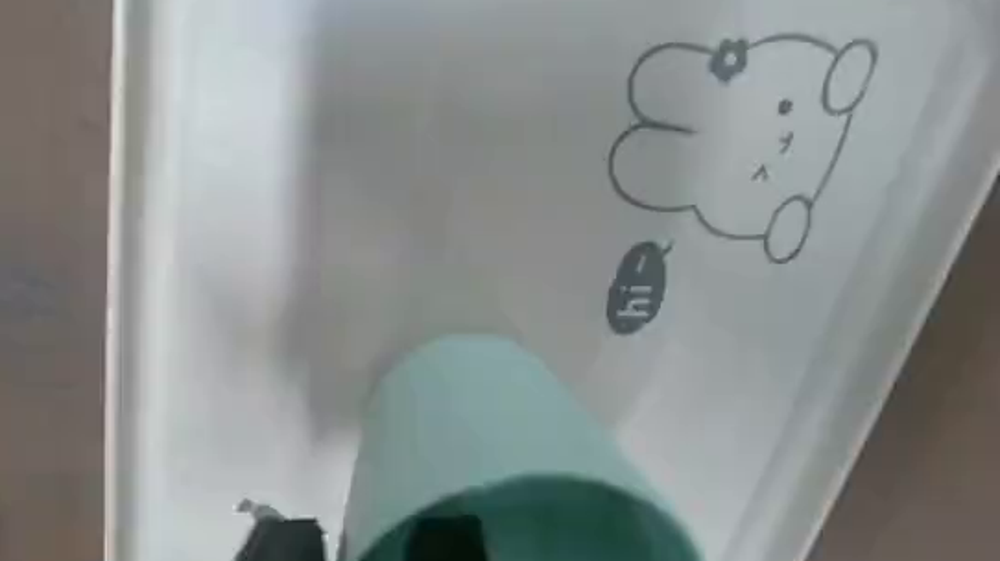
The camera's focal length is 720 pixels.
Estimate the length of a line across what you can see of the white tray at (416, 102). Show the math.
Actual size ≈ 22.6 cm
Opposite edges: (113, 267), (937, 286)
Size in the image = √((937 − 113)² + (286 − 267)²) = 824 px
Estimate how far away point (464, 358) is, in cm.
18.9
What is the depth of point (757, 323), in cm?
20.8
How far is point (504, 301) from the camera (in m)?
0.200
